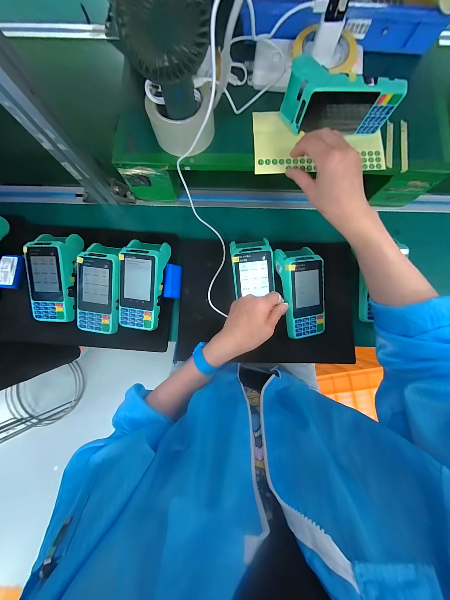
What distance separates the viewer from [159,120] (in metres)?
0.332

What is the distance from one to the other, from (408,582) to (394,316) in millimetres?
269

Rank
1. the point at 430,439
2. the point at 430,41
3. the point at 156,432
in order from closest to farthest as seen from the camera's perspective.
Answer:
1. the point at 430,439
2. the point at 156,432
3. the point at 430,41

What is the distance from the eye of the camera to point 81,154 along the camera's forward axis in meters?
0.353

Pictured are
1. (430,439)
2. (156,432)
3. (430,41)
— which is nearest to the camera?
(430,439)

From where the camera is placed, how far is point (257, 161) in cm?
36.8

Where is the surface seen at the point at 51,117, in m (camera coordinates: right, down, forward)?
(-0.233, -0.246, 0.287)

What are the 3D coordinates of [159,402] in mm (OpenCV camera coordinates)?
(-112, 174, 362)

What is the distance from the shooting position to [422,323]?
0.291m

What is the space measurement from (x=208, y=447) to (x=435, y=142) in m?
0.595

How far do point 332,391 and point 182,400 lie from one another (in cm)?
54.3

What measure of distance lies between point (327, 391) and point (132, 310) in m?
0.642

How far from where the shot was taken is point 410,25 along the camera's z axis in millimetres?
346

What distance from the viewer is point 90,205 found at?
19.11 inches

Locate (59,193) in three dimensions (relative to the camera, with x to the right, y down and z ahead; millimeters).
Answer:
(-357, -230, 461)

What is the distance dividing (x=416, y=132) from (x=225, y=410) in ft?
1.860

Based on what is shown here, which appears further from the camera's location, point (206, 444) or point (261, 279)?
point (261, 279)

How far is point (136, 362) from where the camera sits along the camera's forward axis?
1310mm

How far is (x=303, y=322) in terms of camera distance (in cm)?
39.6

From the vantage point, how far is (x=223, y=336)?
1.145ft

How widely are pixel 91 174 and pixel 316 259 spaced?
436mm

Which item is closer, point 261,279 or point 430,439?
point 430,439

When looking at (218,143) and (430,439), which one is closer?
(430,439)
